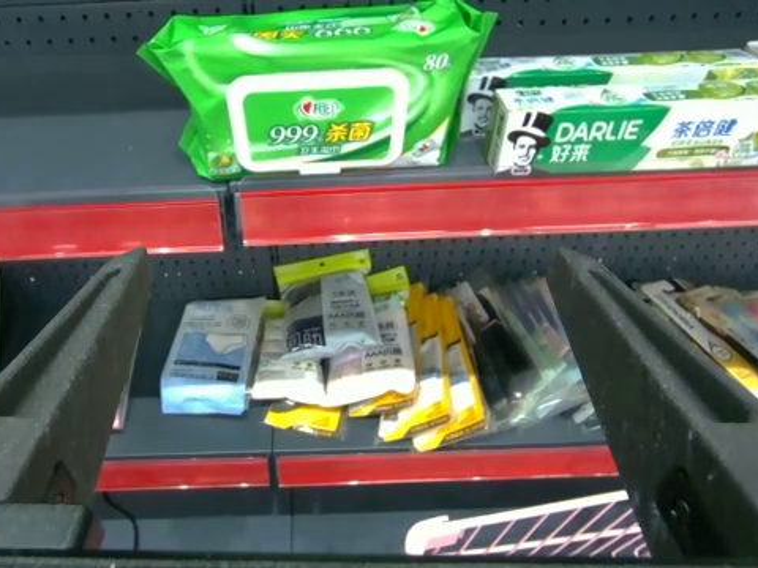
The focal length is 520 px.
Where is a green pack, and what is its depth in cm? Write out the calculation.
Position in the image: (714, 123)
Endpoints: (649, 85), (652, 170)
Span in pixels = sqrt((652 - 649)^2 + (170 - 85)^2) = 85 px
Real span: about 6.3 cm
Distance = focal length * real span / span in pixels = 520 * 6.3 / 85 = 38.5 cm
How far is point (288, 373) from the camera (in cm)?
74.7
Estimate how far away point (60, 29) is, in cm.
58.2
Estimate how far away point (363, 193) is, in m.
0.391
